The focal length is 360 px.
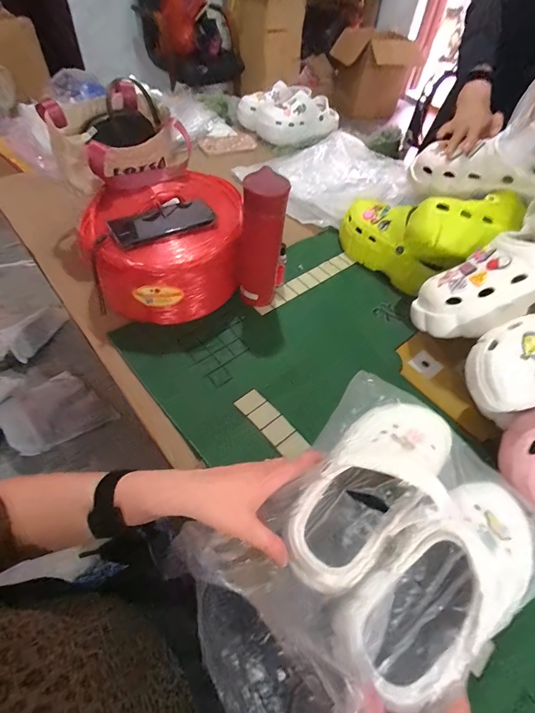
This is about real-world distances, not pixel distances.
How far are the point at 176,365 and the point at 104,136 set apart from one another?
0.45 m

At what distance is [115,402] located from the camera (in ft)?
4.16

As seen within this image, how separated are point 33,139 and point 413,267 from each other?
960mm

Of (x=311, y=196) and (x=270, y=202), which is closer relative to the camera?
(x=270, y=202)

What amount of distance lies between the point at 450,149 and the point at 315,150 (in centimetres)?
44.4

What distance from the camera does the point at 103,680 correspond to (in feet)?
0.78

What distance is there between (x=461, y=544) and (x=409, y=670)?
108 mm

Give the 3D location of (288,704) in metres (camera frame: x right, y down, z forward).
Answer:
(0.019, 0.320, 0.326)

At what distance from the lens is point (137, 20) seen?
186.8cm

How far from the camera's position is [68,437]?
115.7 centimetres

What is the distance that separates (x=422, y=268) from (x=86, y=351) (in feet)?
4.10

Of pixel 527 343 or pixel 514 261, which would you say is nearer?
pixel 527 343

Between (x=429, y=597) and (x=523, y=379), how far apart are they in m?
0.28

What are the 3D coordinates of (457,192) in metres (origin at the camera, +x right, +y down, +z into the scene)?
(0.333, -0.287, 0.621)

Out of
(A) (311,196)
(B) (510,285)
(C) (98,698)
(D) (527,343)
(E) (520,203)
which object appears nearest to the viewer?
(C) (98,698)

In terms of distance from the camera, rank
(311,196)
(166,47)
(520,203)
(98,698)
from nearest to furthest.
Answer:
(98,698) < (520,203) < (311,196) < (166,47)

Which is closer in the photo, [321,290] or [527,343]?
[527,343]

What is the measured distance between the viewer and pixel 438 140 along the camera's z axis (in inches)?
24.68

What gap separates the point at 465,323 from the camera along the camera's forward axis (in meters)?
0.52

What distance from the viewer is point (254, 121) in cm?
107.3

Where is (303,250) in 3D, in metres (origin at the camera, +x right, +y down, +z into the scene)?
(0.079, -0.230, 0.773)

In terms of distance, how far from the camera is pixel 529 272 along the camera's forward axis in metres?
0.48

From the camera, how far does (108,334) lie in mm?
596
